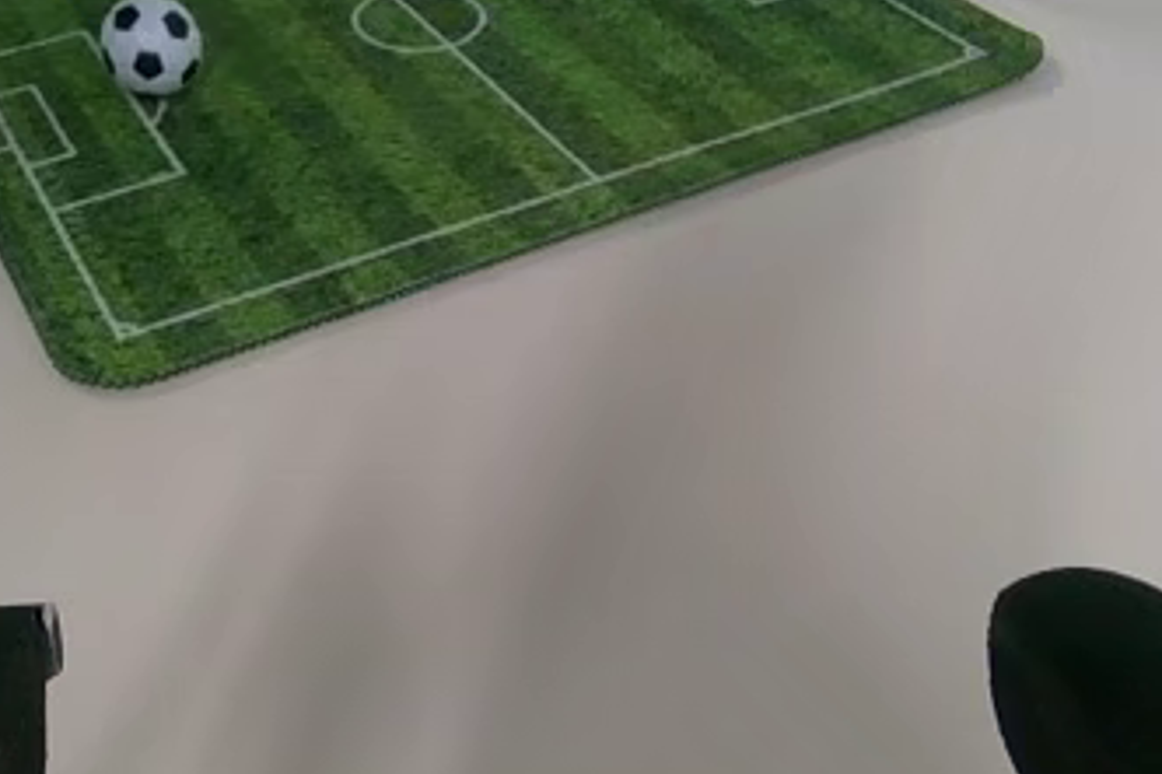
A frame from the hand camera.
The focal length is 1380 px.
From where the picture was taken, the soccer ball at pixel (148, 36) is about 32 cm away.
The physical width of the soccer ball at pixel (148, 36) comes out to 2 cm.
